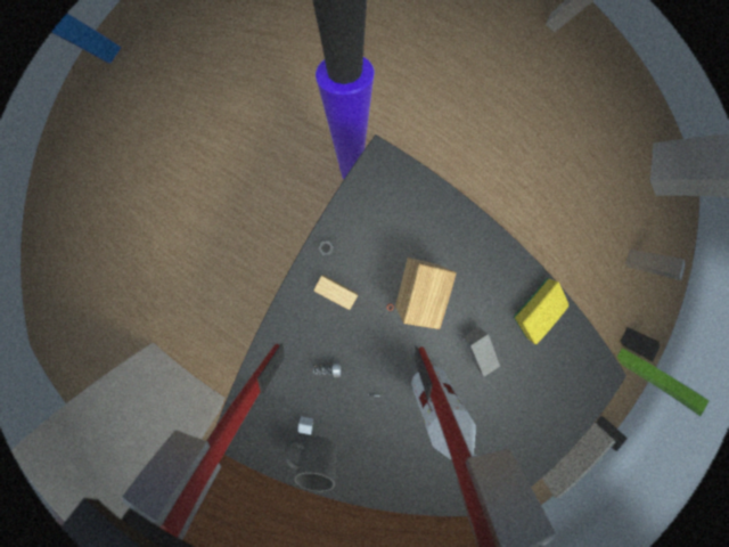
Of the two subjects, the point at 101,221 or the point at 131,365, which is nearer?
the point at 131,365

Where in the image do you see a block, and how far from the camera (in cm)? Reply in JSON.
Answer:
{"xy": [424, 293], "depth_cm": 29.6}

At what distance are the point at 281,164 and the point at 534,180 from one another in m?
1.319

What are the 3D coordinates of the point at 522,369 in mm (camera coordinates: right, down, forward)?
(327, 199, 409)

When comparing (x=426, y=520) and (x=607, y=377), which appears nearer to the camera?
(x=607, y=377)

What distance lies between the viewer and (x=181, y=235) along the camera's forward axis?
104.7 centimetres

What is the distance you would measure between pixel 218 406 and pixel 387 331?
136.9cm

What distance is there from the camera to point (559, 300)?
13.69 inches

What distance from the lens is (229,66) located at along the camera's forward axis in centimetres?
88.0

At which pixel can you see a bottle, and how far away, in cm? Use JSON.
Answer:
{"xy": [431, 416], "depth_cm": 28.9}

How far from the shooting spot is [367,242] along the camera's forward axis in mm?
353

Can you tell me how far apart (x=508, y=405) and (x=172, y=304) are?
159.1cm

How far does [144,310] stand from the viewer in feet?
3.648

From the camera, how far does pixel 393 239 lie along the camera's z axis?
354mm

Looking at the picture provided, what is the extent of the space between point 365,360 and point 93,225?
213.6 cm

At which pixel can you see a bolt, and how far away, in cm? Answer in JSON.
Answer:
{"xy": [328, 369], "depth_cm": 36.8}

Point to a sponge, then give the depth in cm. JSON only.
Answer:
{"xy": [541, 310], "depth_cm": 34.9}

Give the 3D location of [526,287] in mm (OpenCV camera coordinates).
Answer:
(293, 26, 376)

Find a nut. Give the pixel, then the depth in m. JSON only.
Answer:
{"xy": [322, 251], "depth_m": 0.344}

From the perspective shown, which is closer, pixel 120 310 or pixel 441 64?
pixel 441 64

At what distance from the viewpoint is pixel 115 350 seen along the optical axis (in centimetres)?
116.0

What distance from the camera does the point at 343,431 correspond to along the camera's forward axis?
0.417 metres
